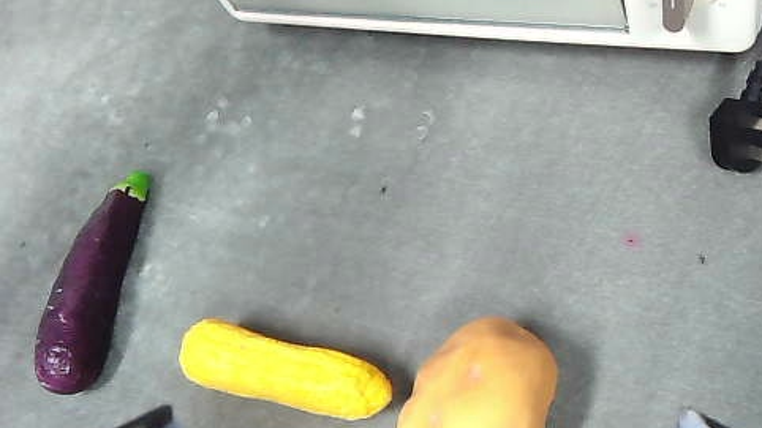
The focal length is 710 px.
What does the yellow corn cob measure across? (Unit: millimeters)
31 millimetres
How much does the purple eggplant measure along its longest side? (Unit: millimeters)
144 millimetres
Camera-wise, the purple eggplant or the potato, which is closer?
The potato
